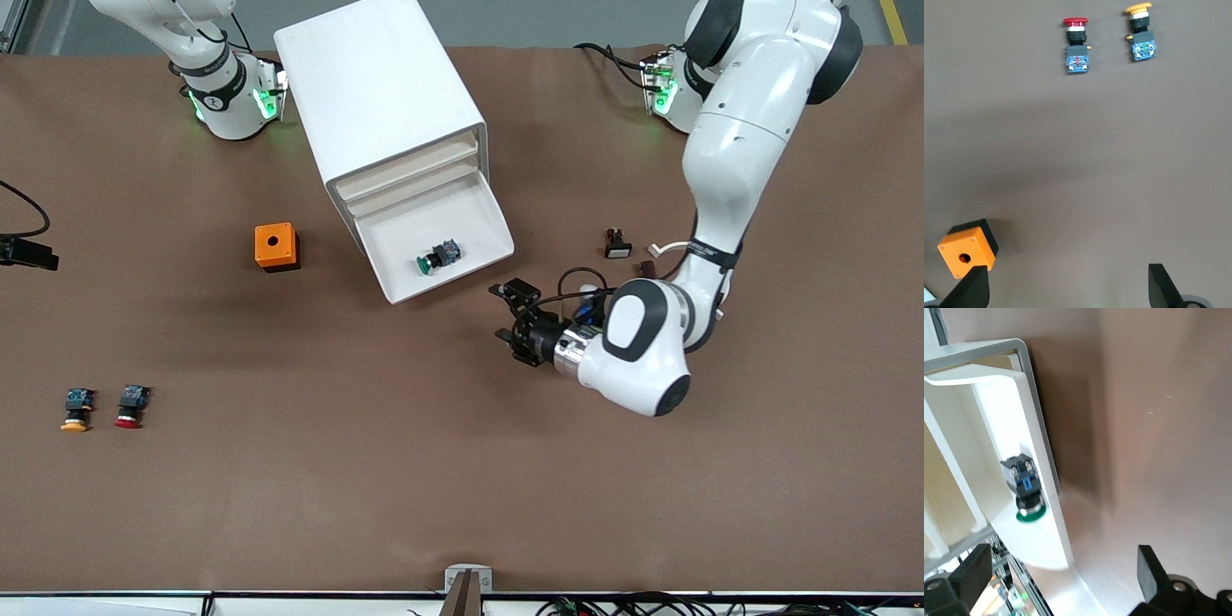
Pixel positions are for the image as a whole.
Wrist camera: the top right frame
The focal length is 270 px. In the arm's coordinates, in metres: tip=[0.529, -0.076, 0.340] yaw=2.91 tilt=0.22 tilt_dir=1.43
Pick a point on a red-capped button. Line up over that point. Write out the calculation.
Red-capped button: pixel (1076, 46)
Where the gripper would land: (1074, 141)
Gap right in the picture ≈ 0.008 m
Gap up in the picture ≈ 0.154 m
Picture right, in the arm's axes = (cos(yaw), sin(yaw)) = (cos(2.91), sin(2.91)) = (-0.973, 0.230)
Picture up, in the arm's axes = (-sin(yaw), cos(yaw)) = (-0.230, -0.973)
Move = gap right · picture right + gap up · picture up = 0.008 · (-0.973, 0.230) + 0.154 · (-0.230, -0.973) = (-0.043, -0.148) m
Goal = tip + move = (0.529, -0.076) + (-0.043, -0.148) = (0.486, -0.224) m
Length of the move = √((-0.043)² + (-0.148)²) = 0.154 m
Lined up already (within 0.02 m)? 0.154 ≥ 0.02, so no
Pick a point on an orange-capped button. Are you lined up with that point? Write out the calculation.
Orange-capped button: pixel (1140, 31)
Where the gripper would land: (1074, 141)
Gap right in the picture ≈ 0.106 m
Gap up in the picture ≈ 0.174 m
Picture right, in the arm's axes = (cos(yaw), sin(yaw)) = (cos(2.91), sin(2.91)) = (-0.973, 0.230)
Picture up, in the arm's axes = (-sin(yaw), cos(yaw)) = (-0.230, -0.973)
Move = gap right · picture right + gap up · picture up = 0.106 · (-0.973, 0.230) + 0.174 · (-0.230, -0.973) = (-0.143, -0.145) m
Goal = tip + move = (0.529, -0.076) + (-0.143, -0.145) = (0.386, -0.221) m
Length of the move = √((-0.143)² + (-0.145)²) = 0.204 m
Lined up (within 0.02 m)? 0.204 ≥ 0.02, so no
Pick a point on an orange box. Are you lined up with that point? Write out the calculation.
Orange box: pixel (967, 245)
Where the gripper would land: (1074, 141)
Gap right in the picture ≈ -0.193 m
Gap up in the picture ≈ -0.169 m
Picture right, in the arm's axes = (cos(yaw), sin(yaw)) = (cos(2.91), sin(2.91)) = (-0.973, 0.230)
Picture up, in the arm's axes = (-sin(yaw), cos(yaw)) = (-0.230, -0.973)
Move = gap right · picture right + gap up · picture up = -0.193 · (-0.973, 0.230) + (-0.169) · (-0.230, -0.973) = (0.227, 0.120) m
Goal = tip + move = (0.529, -0.076) + (0.227, 0.120) = (0.756, 0.044) m
Length of the move = √(0.227² + 0.120²) = 0.257 m
Lined up (within 0.02 m)? 0.257 ≥ 0.02, so no
